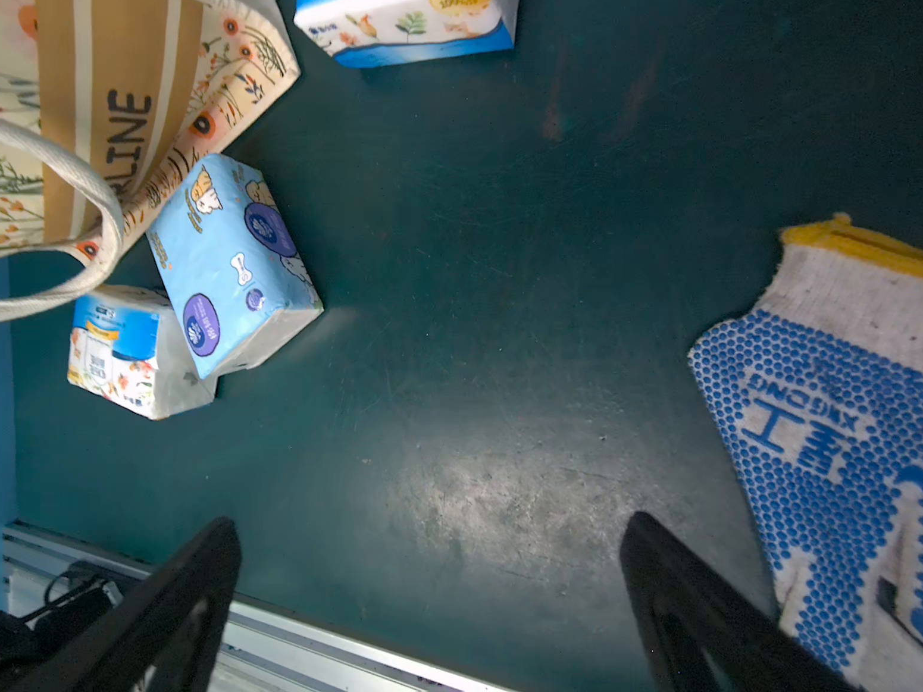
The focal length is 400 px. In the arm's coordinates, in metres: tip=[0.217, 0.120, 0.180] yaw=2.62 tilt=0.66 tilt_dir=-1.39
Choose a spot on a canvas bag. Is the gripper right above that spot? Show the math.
Canvas bag: at (41, 98)
Spot straight below the gripper: (548, 413)
Gap right in the picture ≈ -0.287 m
Gap up in the picture ≈ 0.184 m
Picture right, in the arm's axes = (cos(yaw), sin(yaw)) = (cos(2.62), sin(2.62)) = (-0.867, 0.498)
Picture up, in the arm's axes = (-sin(yaw), cos(yaw)) = (-0.498, -0.867)
Move = gap right × picture right + gap up × picture up = -0.287 × (-0.867, 0.498) + 0.184 × (-0.498, -0.867) = (0.157, -0.302) m
New position = tip + move = (0.217, 0.120) + (0.157, -0.302) = (0.374, -0.182) m
Length of the move = √(0.157² + (-0.302)²) = 0.340 m
Lined up (within 0.02 m)? 0.340 ≥ 0.02, so no
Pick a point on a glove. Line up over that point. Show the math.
Glove: at (855, 422)
Spot straight below the gripper: (548, 413)
Gap right in the picture ≈ 0.136 m
Gap up in the picture ≈ 0.010 m (as if seen from straight overhead; perspective puts the point's pixel below the landing spot)
Picture right, in the arm's axes = (cos(yaw), sin(yaw)) = (cos(2.62), sin(2.62)) = (-0.867, 0.498)
Picture up, in the arm's axes = (-sin(yaw), cos(yaw)) = (-0.498, -0.867)
Move = gap right × picture right + gap up × picture up = 0.136 × (-0.867, 0.498) + 0.010 × (-0.498, -0.867) = (-0.123, 0.059) m
New position = tip + move = (0.217, 0.120) + (-0.123, 0.059) = (0.094, 0.179) m
Length of the move = √((-0.123)² + 0.059²) = 0.136 m
Already lined up (within 0.02 m)? 0.136 ≥ 0.02, so no
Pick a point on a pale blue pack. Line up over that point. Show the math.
Pale blue pack: at (232, 269)
Spot straight below the gripper: (548, 413)
Gap right in the picture ≈ -0.216 m
Gap up in the picture ≈ 0.089 m
Picture right, in the arm's axes = (cos(yaw), sin(yaw)) = (cos(2.62), sin(2.62)) = (-0.867, 0.498)
Picture up, in the arm's axes = (-sin(yaw), cos(yaw)) = (-0.498, -0.867)
Move = gap right × picture right + gap up × picture up = -0.216 × (-0.867, 0.498) + 0.089 × (-0.498, -0.867) = (0.143, -0.185) m
New position = tip + move = (0.217, 0.120) + (0.143, -0.185) = (0.360, -0.065) m
Length of the move = √(0.143² + (-0.185)²) = 0.234 m
Already lined up (within 0.02 m)? 0.234 ≥ 0.02, so no
